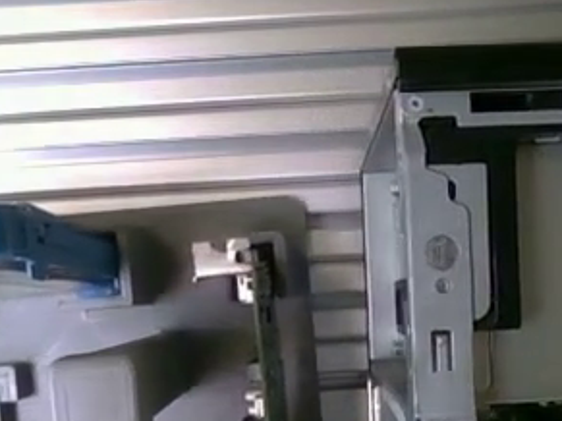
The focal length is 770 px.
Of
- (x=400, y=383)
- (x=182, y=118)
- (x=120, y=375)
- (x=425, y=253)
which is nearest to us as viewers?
(x=425, y=253)

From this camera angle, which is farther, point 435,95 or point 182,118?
point 182,118

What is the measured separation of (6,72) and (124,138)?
67 millimetres

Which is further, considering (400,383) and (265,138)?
(265,138)

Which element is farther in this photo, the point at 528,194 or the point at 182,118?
the point at 182,118

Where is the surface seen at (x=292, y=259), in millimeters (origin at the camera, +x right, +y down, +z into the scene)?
(6, 24, 374)

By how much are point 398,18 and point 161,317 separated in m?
0.188

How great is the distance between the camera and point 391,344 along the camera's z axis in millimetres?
357

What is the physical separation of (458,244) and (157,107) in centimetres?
22.1

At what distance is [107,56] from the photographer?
0.394m

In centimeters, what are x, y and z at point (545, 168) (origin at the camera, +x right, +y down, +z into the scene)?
(7.8, -1.2, 22.3)

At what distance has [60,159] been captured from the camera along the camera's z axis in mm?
389

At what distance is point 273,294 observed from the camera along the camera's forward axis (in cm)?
33.9

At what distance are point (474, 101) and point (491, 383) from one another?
0.081m

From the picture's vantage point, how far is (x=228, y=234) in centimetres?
37.5

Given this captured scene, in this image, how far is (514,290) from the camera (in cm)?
20.7

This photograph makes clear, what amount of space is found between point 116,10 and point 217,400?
0.653 feet

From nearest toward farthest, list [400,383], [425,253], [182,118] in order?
[425,253], [400,383], [182,118]

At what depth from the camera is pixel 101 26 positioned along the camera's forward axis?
0.396 meters

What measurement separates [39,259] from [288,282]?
14.5 centimetres

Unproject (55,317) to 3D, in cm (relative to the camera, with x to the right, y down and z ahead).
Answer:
(-11.0, 5.2, 37.4)

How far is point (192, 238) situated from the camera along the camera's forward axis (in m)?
0.375

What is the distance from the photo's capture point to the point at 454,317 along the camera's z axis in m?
0.204
